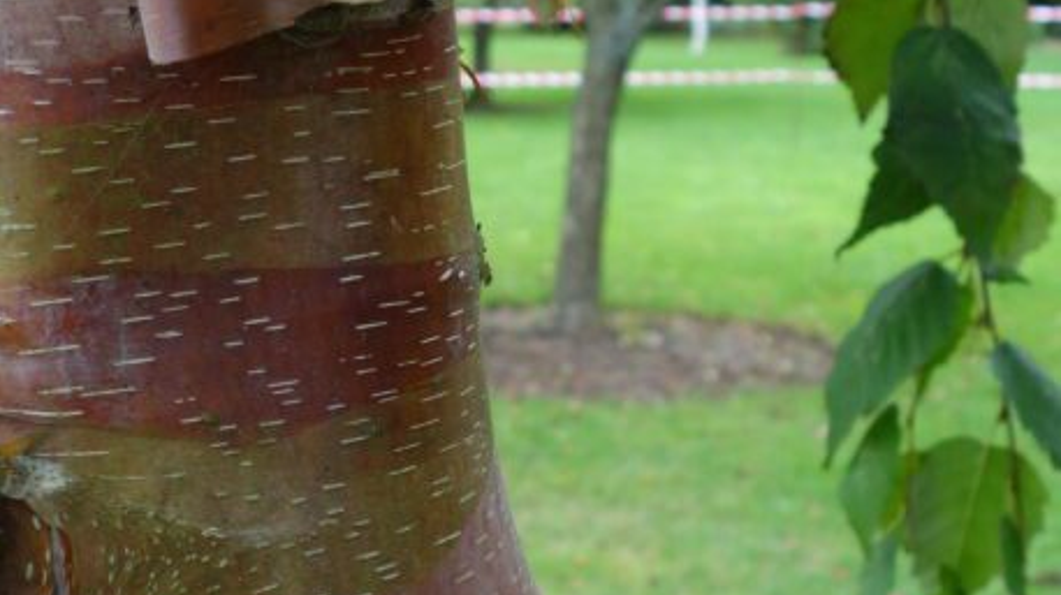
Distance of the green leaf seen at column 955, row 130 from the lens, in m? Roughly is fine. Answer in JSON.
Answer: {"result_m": 0.80}
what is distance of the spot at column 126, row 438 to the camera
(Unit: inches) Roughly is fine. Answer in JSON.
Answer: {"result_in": 26}
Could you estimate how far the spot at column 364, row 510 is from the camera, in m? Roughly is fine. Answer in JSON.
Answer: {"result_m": 0.68}
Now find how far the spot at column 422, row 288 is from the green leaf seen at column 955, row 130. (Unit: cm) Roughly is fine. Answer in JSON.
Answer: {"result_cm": 20}
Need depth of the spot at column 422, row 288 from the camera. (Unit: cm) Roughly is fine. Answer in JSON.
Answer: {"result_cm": 68}
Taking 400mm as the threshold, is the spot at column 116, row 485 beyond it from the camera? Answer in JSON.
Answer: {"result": true}
